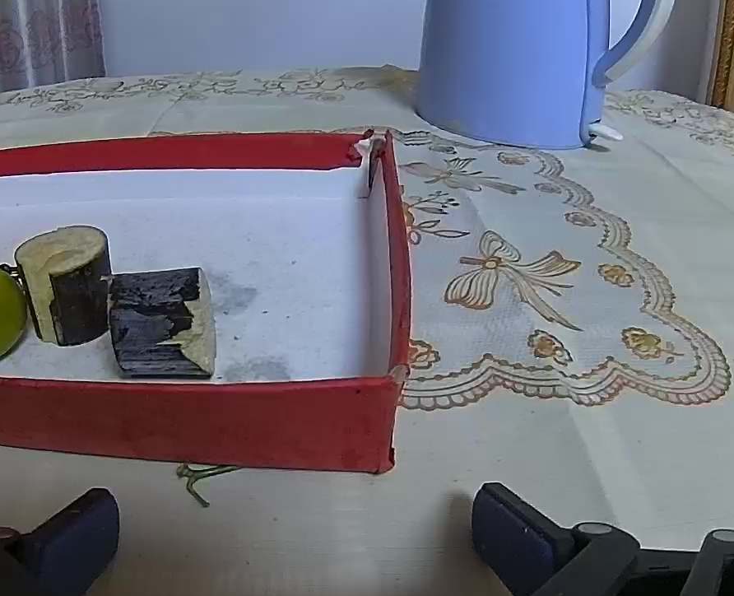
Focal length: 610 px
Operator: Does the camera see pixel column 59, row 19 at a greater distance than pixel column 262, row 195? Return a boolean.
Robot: True
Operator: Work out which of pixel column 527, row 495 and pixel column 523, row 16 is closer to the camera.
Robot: Pixel column 527, row 495.
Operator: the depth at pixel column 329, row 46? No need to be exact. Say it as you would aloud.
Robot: Forty-three inches.
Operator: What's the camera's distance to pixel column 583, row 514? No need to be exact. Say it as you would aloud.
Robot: Six inches.
